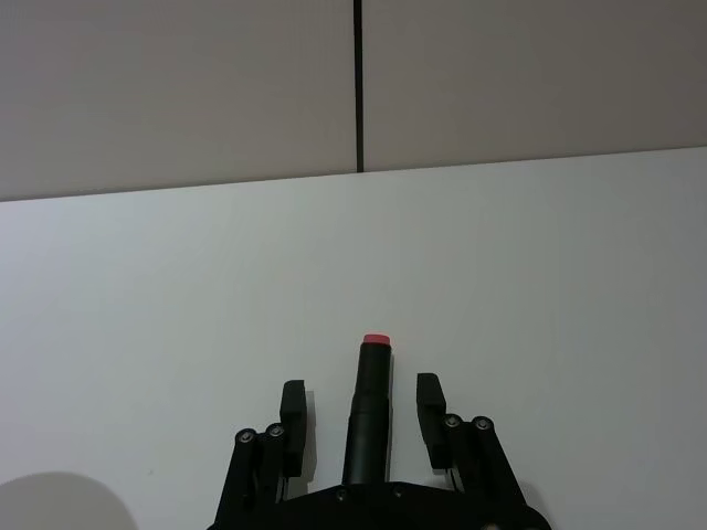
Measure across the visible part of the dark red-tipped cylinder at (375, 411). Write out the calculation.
Actual size ~ 1.5 cm
Opposite edges: (351, 408), (391, 413)
Size in pixels = sqrt((391 - 351)**2 + (413 - 408)**2) = 40 px
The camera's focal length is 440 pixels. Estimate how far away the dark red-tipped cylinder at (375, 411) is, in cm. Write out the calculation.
Depth = focal length * actual size / size in pixels = 440 * 1.5 / 40 = 16.5 cm
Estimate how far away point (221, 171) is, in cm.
27.8
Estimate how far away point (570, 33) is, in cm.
22.7
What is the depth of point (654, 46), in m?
0.236
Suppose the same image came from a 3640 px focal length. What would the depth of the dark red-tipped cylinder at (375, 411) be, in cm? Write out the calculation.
Depth = focal length * actual size / size in pixels = 3640 * 1.5 / 40 = 136.5 cm
